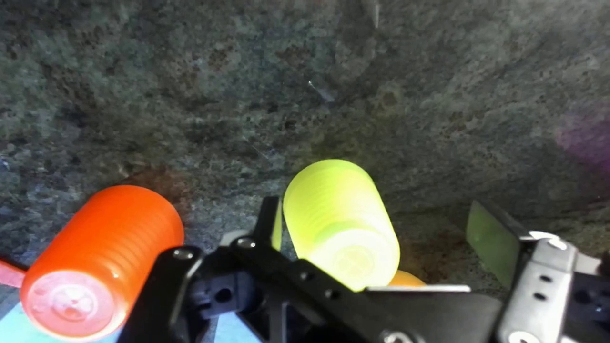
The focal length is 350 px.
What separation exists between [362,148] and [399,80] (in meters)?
0.055

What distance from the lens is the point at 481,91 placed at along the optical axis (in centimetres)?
26.0

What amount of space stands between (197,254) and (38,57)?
0.680 ft

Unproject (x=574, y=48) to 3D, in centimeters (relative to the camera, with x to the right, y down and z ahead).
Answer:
(19.6, -9.1, 25.7)

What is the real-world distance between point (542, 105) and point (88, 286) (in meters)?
0.325

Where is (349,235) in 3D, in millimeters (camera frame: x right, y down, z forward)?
(23, 34, 189)

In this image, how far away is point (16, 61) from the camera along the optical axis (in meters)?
0.224

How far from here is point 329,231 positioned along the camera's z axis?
19.1 cm

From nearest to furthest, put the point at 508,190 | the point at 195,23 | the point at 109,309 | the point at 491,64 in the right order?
the point at 109,309, the point at 195,23, the point at 491,64, the point at 508,190

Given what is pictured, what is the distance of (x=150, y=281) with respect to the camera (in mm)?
95

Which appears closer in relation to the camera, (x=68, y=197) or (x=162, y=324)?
(x=162, y=324)

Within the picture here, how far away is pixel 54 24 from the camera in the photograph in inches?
8.65

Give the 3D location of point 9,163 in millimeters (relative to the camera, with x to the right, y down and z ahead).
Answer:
(-207, -7, 243)

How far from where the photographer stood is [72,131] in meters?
0.241

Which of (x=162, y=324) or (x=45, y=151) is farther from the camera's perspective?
(x=45, y=151)

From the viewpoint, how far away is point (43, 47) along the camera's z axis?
0.731 ft

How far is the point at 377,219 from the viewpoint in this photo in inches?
7.93

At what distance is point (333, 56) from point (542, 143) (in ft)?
0.598

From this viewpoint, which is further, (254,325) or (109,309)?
(109,309)

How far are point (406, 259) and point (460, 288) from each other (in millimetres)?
212

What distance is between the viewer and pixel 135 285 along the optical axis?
19.9cm

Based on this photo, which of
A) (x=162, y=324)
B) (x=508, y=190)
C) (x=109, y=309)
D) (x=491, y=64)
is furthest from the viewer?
(x=508, y=190)

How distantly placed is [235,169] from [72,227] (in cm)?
10.6
